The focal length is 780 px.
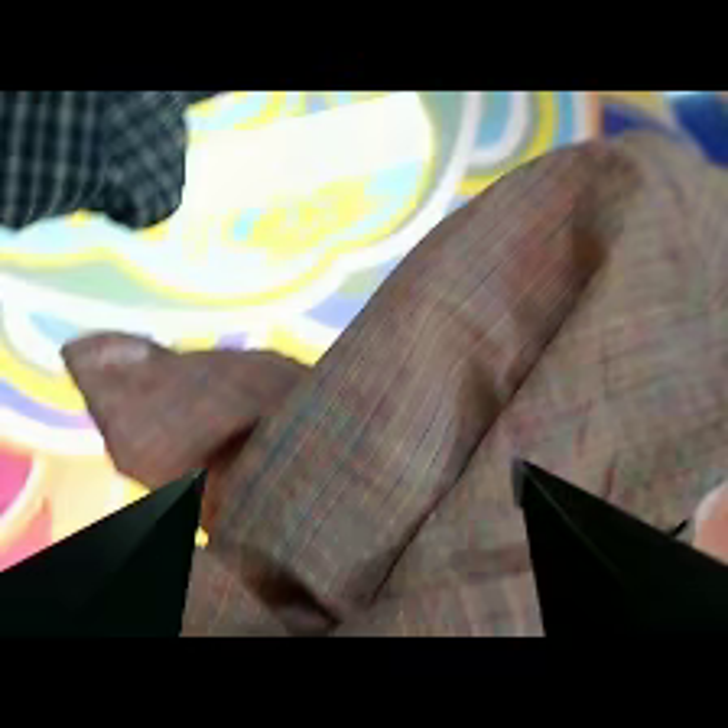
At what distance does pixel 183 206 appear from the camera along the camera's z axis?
0.430m

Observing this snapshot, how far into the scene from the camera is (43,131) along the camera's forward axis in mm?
366

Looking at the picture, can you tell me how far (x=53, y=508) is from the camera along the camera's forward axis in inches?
15.64

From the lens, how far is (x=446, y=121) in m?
0.476

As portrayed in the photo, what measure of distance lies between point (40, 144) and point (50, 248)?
0.060m

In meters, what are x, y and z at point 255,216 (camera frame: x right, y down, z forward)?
(-0.047, -0.090, 0.440)

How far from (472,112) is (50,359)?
0.289 m

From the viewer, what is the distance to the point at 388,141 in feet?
1.526

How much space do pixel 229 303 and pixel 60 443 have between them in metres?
0.115

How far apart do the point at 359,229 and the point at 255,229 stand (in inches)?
2.40

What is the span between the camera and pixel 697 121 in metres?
0.513

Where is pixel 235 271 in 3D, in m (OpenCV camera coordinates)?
(-0.057, -0.058, 0.433)

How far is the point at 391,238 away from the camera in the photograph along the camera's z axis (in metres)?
0.458

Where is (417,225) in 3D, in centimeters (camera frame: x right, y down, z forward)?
(4.6, -8.9, 46.2)

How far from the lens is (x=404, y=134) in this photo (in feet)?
1.536

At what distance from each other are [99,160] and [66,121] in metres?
0.025

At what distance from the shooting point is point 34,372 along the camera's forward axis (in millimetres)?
401

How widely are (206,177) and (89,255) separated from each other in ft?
0.255
